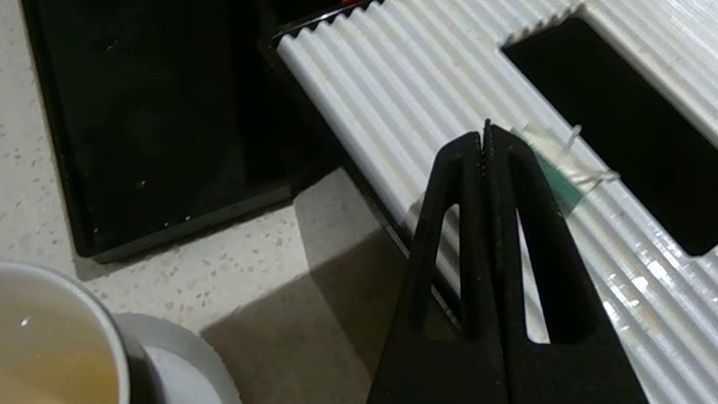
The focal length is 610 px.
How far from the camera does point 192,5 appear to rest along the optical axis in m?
0.36

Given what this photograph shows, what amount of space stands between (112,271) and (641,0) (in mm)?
242

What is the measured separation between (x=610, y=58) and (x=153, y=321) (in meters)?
0.20

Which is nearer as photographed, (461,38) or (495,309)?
(495,309)

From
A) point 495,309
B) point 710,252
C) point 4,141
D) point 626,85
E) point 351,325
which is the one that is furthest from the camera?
point 4,141

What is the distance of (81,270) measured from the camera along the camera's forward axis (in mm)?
286

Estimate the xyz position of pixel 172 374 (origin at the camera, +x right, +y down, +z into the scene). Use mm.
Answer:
(-72, 67, 252)

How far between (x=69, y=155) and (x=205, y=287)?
9.7 centimetres

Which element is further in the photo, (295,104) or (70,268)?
(70,268)

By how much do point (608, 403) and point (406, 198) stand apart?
65 mm

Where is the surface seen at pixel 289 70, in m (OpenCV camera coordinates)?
(-0.016, -0.032, 0.149)

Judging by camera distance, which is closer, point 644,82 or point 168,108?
point 644,82

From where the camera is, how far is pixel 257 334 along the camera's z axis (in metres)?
0.27

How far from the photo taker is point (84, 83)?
0.33m

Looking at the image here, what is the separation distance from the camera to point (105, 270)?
28.6cm

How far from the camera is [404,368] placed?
76 millimetres

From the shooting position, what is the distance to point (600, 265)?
119mm

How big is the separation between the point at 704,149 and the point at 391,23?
3.27 inches

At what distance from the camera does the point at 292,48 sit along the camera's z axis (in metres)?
0.15

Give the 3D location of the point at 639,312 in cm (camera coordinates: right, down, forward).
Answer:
(5.5, 2.2, 11.4)

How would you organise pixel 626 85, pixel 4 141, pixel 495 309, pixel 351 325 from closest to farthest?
pixel 495 309 → pixel 626 85 → pixel 351 325 → pixel 4 141

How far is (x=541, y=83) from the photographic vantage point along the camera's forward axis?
147mm
